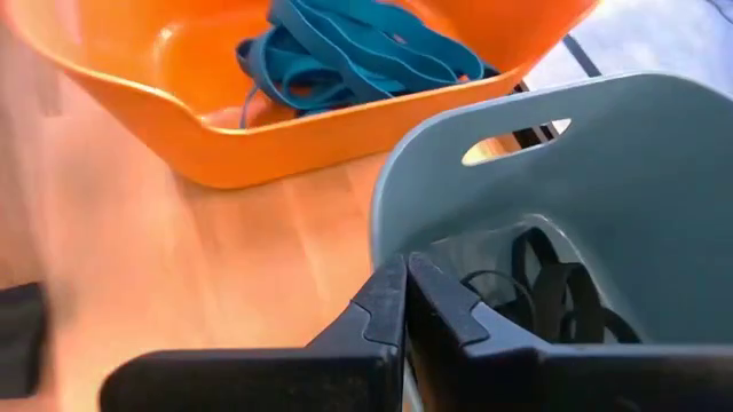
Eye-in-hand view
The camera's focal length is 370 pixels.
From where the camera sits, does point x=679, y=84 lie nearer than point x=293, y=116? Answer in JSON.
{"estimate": true}
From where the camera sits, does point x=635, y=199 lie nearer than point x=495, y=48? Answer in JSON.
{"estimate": true}
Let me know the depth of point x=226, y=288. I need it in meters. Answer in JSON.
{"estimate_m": 0.212}
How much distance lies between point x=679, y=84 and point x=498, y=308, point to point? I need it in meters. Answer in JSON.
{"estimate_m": 0.140}
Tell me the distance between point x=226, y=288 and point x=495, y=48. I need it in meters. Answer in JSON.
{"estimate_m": 0.247}
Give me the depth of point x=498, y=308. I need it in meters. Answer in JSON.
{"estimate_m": 0.216}
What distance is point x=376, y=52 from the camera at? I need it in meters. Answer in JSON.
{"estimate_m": 0.236}
